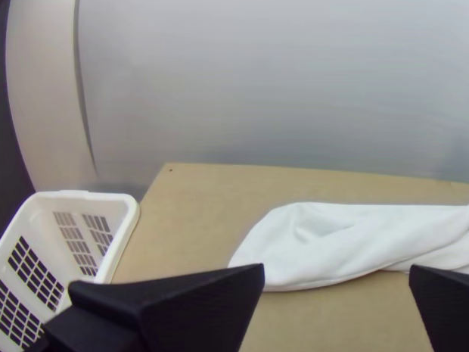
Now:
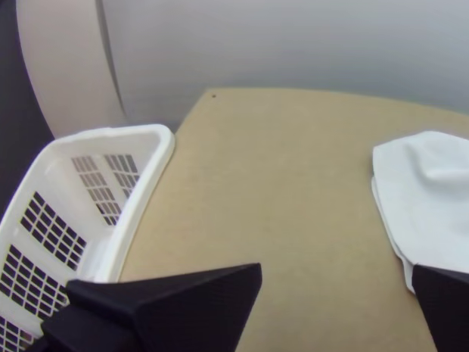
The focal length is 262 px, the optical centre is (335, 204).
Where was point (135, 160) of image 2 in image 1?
[108, 222]
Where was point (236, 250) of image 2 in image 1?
hidden
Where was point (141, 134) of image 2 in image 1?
[113, 201]
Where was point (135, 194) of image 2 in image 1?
[110, 251]
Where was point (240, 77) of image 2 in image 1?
[196, 149]
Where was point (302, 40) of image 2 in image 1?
[245, 116]
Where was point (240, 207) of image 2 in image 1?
[188, 266]
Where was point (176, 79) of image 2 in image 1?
[142, 147]
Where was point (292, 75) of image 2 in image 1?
[239, 147]
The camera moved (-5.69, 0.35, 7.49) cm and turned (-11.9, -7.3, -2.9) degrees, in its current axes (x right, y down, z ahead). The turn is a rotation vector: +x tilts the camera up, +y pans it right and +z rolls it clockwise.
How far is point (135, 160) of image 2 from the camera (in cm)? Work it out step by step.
In image 1: (108, 222)
Lens distortion: too large to triangulate
Depth ≈ 31.4 cm
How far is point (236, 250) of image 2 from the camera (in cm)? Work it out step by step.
In image 1: hidden, so can't triangulate
Depth ≈ 21.5 cm
